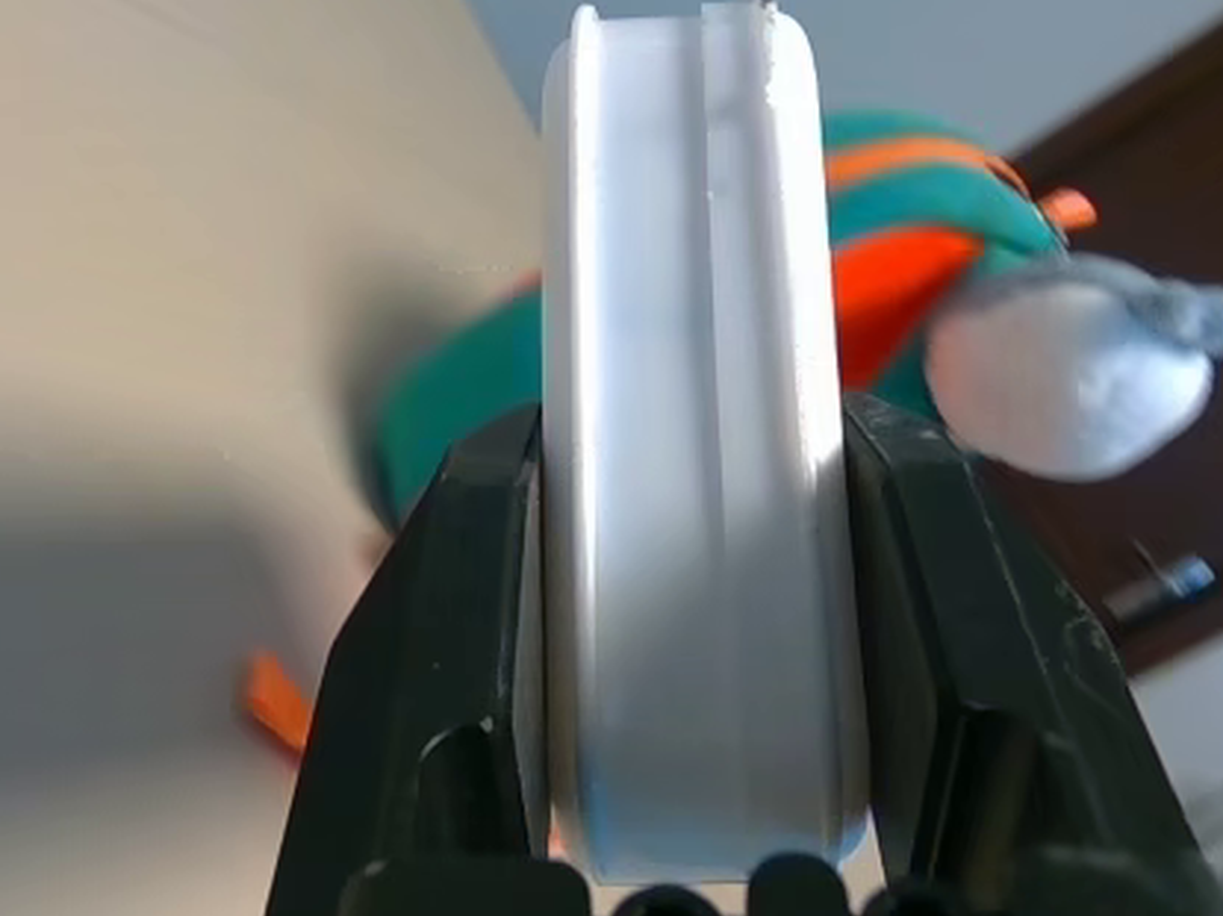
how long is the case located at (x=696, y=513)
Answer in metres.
Maybe 0.086 metres.
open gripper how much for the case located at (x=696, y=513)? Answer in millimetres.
Roughly 28 millimetres.
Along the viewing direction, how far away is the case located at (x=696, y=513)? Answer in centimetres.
10.9 centimetres from the camera.
